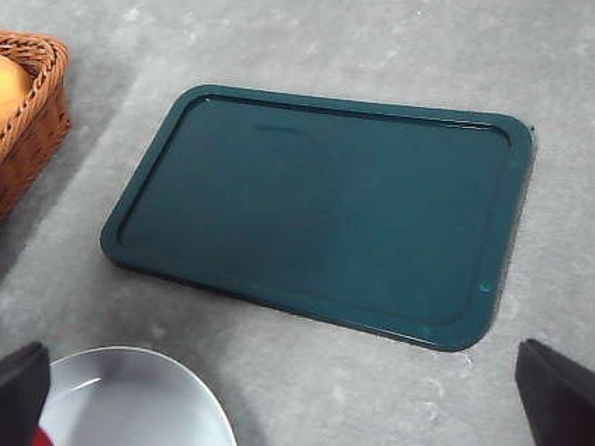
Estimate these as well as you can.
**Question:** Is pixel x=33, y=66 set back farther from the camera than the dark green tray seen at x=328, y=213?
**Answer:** Yes

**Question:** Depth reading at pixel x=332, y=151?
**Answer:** Approx. 44.0 cm

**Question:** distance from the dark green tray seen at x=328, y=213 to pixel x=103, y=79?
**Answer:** Approx. 26.3 cm

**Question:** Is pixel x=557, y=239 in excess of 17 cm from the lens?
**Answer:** Yes

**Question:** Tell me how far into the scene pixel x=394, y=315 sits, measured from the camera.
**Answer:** Approx. 36.4 cm

